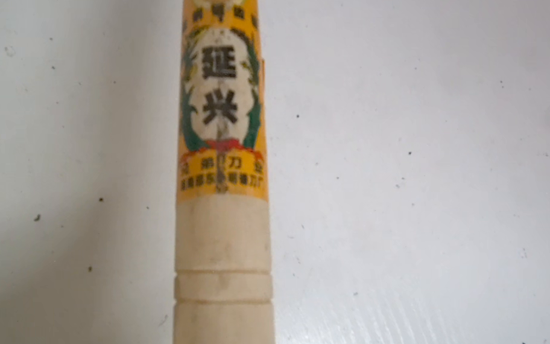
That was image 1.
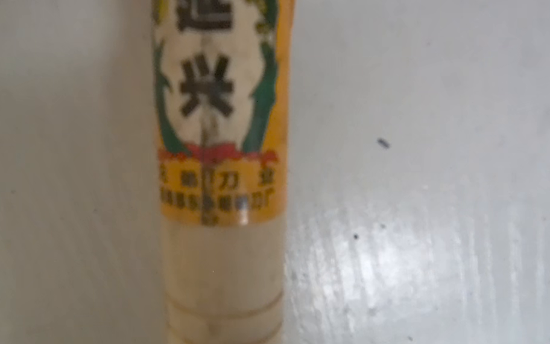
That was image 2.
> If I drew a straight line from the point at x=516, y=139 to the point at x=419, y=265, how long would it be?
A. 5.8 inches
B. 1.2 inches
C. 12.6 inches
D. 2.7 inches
B. 1.2 inches
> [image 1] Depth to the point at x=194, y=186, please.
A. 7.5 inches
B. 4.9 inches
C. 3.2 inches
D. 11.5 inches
C. 3.2 inches
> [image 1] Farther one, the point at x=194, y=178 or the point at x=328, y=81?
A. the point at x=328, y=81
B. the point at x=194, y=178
A. the point at x=328, y=81
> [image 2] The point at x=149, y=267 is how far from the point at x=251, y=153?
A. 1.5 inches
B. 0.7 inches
A. 1.5 inches
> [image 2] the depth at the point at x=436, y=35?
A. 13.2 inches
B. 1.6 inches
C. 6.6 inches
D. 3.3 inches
D. 3.3 inches
